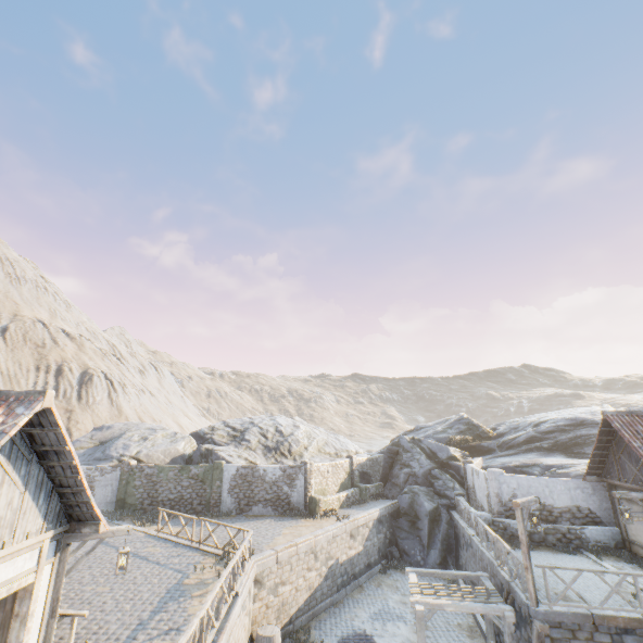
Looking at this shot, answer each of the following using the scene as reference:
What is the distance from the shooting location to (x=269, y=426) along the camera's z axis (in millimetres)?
35365

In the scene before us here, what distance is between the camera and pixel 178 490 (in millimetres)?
23165

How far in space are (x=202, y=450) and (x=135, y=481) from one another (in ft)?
17.0

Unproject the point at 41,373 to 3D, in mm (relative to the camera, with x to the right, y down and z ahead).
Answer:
(-39044, 7213, 47317)

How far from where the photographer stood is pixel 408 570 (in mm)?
14738

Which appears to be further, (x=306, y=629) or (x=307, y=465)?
(x=307, y=465)

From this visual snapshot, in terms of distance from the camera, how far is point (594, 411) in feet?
106

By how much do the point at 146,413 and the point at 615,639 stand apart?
56.6 m

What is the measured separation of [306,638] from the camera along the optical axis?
15344mm

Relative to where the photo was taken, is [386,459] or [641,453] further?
[386,459]

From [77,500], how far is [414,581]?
12419mm

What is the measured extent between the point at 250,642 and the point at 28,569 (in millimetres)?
10379

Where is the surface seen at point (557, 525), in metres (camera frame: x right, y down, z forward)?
(11.39, 9.86, 17.47)

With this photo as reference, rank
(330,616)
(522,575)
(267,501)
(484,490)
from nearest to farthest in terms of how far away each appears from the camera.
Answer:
(522,575) < (330,616) < (484,490) < (267,501)

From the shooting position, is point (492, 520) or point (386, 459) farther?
point (386, 459)

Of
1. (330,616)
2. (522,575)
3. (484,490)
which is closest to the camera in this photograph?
(522,575)

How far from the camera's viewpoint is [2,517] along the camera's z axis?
664cm

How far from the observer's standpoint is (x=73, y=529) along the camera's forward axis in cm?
842

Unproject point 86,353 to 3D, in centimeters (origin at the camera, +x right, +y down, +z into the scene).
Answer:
(-4008, 548, 5790)

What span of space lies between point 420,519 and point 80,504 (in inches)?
889

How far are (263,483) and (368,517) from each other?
717 centimetres

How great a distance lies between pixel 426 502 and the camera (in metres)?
25.0

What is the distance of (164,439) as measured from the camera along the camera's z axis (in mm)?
28206
